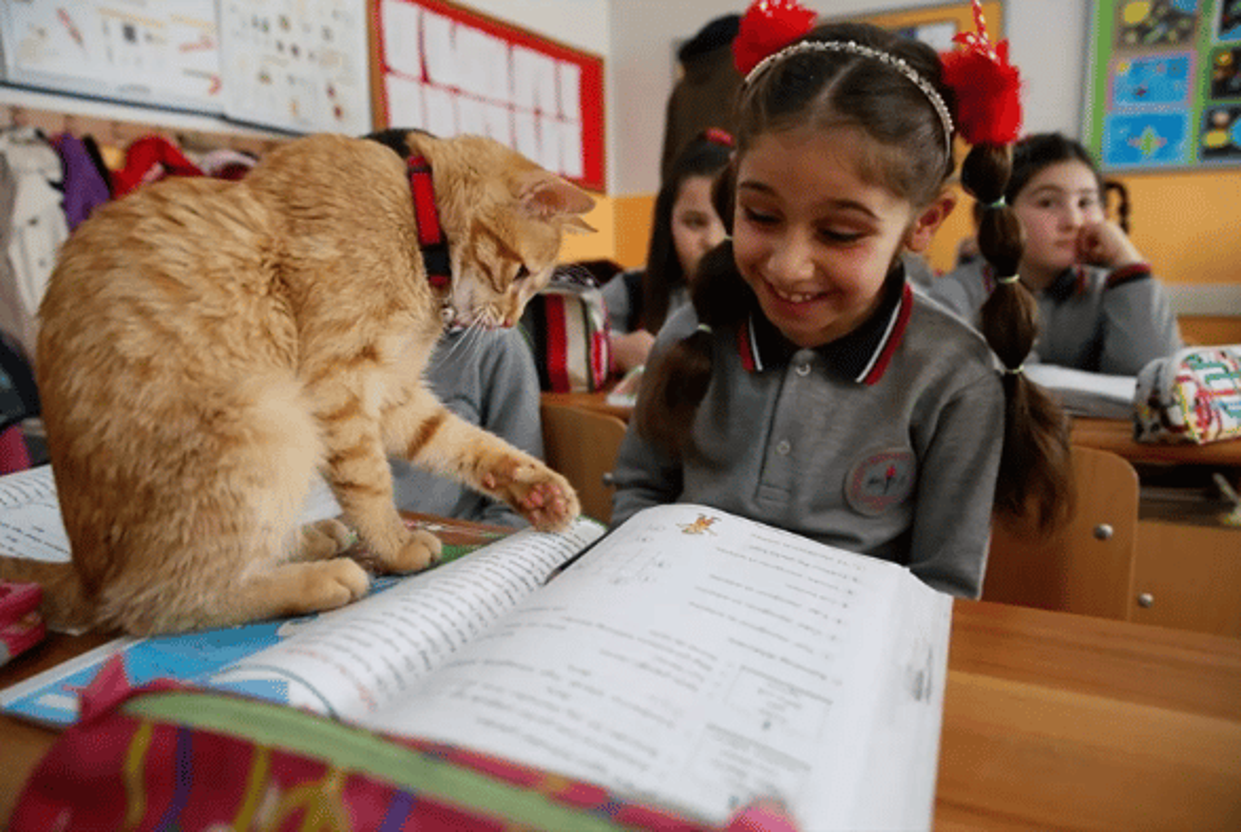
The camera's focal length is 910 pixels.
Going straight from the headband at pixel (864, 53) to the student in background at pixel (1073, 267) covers 920 millimeters.
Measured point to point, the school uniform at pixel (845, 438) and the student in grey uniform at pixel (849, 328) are 92 millimeters apart.
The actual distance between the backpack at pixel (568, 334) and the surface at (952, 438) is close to 572 millimeters.
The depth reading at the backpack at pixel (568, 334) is 1174 millimeters.
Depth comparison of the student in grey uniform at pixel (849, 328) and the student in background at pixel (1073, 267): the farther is the student in background.
